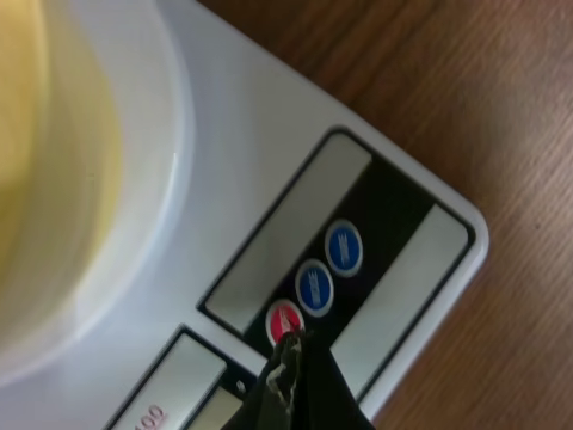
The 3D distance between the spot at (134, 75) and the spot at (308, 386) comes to nine centimetres.
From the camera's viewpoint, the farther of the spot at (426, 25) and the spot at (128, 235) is the spot at (426, 25).
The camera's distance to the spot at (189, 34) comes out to twelve centimetres.
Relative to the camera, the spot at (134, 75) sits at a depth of ten centimetres.
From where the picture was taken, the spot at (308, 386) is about seven centimetres away.
